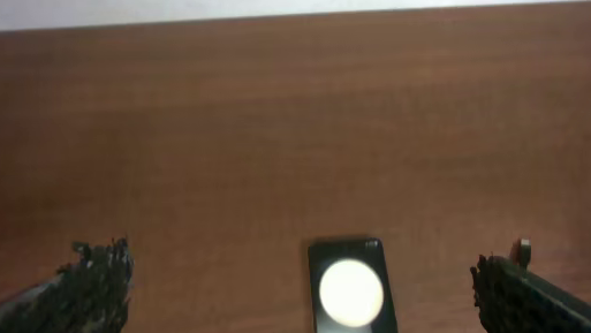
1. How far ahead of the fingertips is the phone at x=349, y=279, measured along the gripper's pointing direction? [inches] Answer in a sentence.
The axial distance from the jaws to the phone at x=349, y=279 is 6.9 in.
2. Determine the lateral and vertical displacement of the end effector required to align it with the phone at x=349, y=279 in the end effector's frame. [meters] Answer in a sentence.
Aligning the claw with the phone at x=349, y=279 in the gripper's frame takes 0.035 m right and 0.186 m down.
